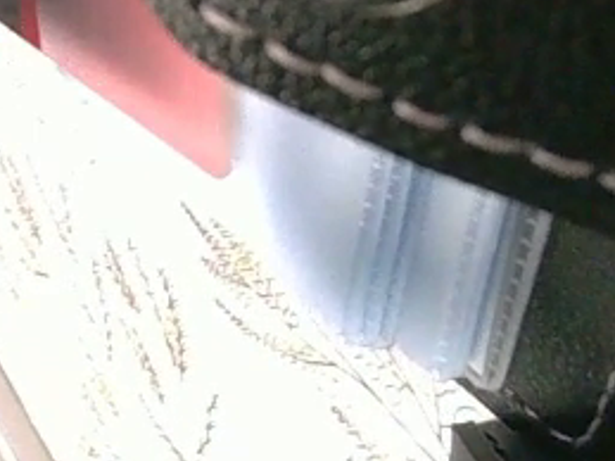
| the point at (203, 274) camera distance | 14 centimeters |
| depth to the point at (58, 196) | 18 centimeters |
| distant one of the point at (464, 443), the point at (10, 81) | the point at (10, 81) |
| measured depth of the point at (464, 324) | 8 centimeters |
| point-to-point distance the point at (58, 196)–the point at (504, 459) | 12 centimeters |
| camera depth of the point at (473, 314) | 8 centimeters |
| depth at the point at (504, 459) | 9 centimeters |
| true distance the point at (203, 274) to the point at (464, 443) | 6 centimeters |
